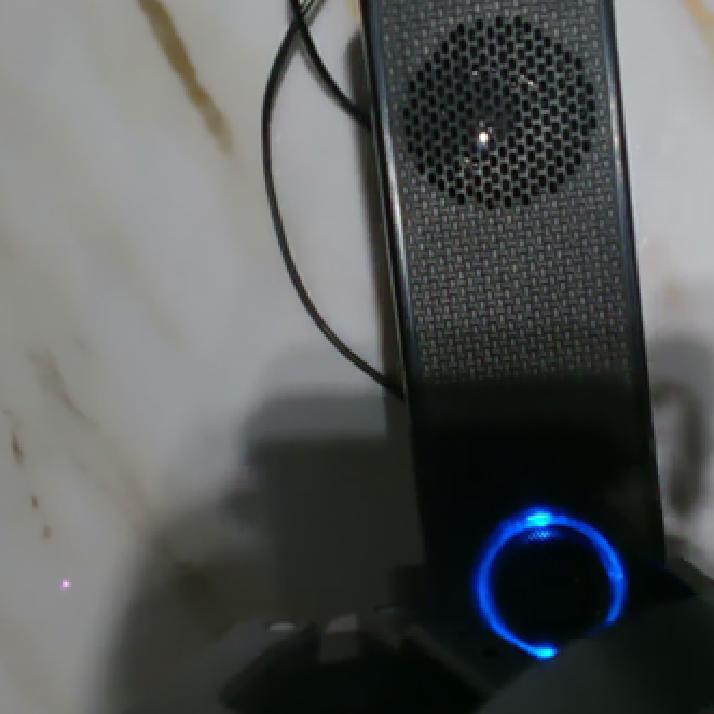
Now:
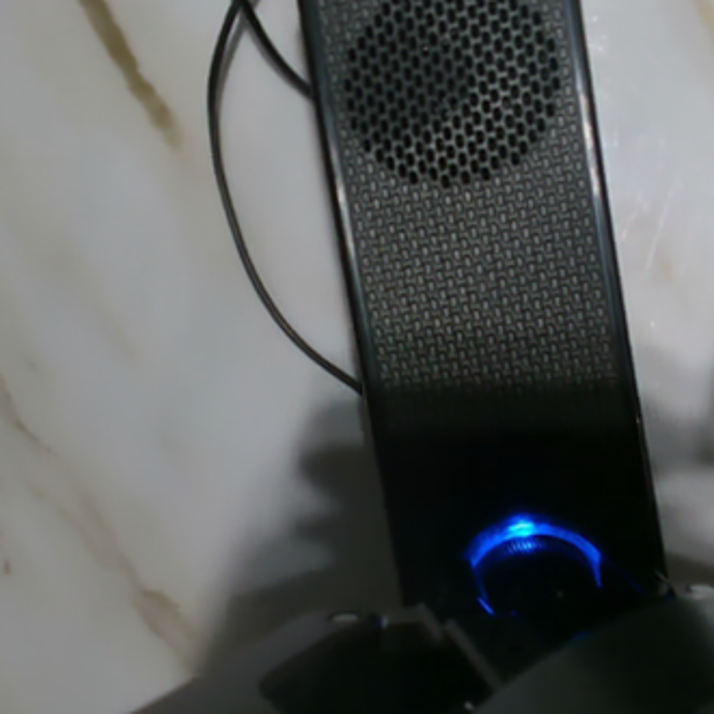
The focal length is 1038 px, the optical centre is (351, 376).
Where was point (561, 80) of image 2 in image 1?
[597, 121]
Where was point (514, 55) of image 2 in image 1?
[556, 95]
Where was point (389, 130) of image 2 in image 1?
[441, 155]
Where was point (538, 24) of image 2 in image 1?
[579, 69]
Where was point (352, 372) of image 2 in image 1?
[380, 367]
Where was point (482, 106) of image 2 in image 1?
[525, 139]
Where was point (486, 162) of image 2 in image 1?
[527, 189]
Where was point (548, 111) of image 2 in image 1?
[585, 147]
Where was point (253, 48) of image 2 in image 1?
[305, 68]
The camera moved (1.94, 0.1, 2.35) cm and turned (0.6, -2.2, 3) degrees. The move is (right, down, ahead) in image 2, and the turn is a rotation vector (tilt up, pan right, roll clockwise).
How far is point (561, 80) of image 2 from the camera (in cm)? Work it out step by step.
Match in image 1: (597, 121)
Lens distortion: small
With the camera's turn undone = (597, 121) rotated by (-0.6, 2.2, -3) degrees = (625, 116)
Disparity in x = 625 - 561 = 64 px
Pixels from centre = 625 - 351 = 274 px
Depth = (focal length * move right - pixels from centre * move ahead) / disparity = (1038 * 1.94 - 274 * 2.35) / 64 = (2013.72 - 643.9) / 64 = 1369.82 / 64 = 21.4 cm
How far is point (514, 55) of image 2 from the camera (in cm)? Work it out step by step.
Match in image 1: (556, 95)
Lens distortion: small
With the camera's turn undone = (556, 95) rotated by (-0.6, 2.2, -3) degrees = (582, 93)
Disparity in x = 582 - 514 = 68 px
Pixels from centre = 582 - 351 = 231 px
Depth = (focal length * move right - pixels from centre * move ahead) / disparity = (1038 * 1.94 - 231 * 2.35) / 68 = (2013.72 - 542.85) / 68 = 1470.87 / 68 = 21.6 cm
